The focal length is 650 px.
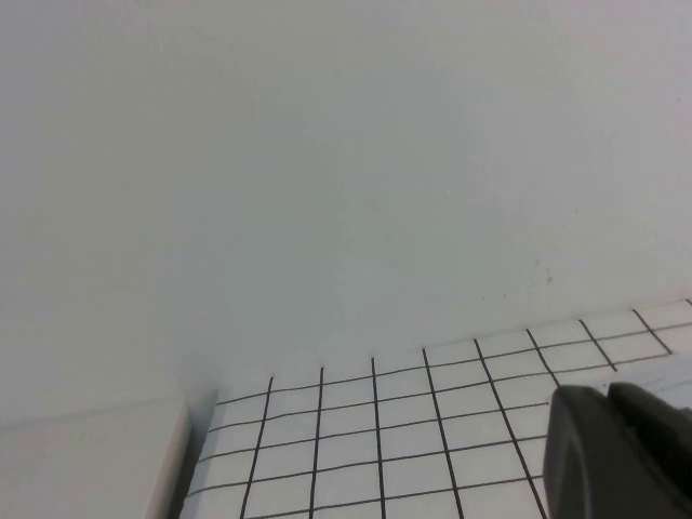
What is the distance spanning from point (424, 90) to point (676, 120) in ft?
0.70

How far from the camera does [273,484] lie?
19.77 inches

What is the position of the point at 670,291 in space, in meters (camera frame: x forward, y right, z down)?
(0.621, 0.310, 0.021)

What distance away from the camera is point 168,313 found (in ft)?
2.01

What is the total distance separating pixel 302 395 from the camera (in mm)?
618

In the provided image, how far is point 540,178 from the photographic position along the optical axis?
56.8cm

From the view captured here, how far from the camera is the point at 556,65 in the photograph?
1.726 ft

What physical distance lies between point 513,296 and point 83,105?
1.350 feet

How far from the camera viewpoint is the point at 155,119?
53.4 cm

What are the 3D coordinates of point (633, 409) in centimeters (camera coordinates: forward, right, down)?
(9.9, 4.4, 2.1)

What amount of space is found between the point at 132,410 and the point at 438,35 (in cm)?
44.9

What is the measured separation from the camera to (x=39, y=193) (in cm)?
56.0

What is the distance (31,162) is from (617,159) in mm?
494

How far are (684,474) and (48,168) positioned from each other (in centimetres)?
56.0

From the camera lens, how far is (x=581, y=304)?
625mm

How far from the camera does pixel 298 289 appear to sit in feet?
1.99

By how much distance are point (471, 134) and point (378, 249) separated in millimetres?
129

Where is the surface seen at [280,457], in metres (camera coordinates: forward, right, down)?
(0.533, -0.050, 0.154)
